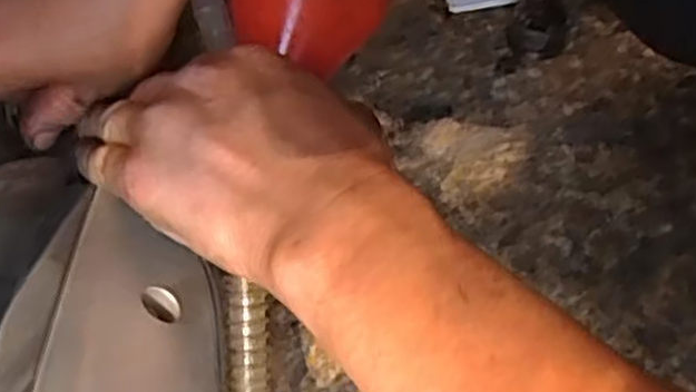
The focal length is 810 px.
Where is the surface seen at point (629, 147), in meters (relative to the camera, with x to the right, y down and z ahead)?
(0.245, -0.042, 0.688)

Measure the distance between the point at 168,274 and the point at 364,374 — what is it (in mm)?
110

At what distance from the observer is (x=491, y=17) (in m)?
0.772

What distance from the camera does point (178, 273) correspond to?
0.324 metres

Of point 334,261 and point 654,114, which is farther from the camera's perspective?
point 654,114

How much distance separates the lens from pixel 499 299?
23.9 centimetres

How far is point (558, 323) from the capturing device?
23.5 centimetres

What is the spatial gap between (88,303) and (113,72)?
0.100m

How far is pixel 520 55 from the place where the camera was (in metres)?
0.738

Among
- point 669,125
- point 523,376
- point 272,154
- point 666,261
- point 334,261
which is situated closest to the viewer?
point 523,376

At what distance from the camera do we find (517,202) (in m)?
0.665

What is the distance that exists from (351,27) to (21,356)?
0.191 m

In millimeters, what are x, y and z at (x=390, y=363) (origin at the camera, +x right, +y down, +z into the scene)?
(13, 49, 236)

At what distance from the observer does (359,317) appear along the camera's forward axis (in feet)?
0.807

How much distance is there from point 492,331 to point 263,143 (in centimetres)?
11.0

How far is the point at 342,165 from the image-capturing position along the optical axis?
282mm

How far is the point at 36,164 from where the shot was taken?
0.371 m

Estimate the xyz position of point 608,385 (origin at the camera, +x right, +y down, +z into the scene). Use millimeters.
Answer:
(71, 52, 215)

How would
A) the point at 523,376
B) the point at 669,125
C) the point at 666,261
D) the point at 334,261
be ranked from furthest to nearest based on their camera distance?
the point at 669,125
the point at 666,261
the point at 334,261
the point at 523,376

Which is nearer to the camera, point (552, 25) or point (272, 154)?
point (272, 154)

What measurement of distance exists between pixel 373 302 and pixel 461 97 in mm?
506

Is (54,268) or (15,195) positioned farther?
(15,195)

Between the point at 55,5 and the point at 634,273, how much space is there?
0.473 m
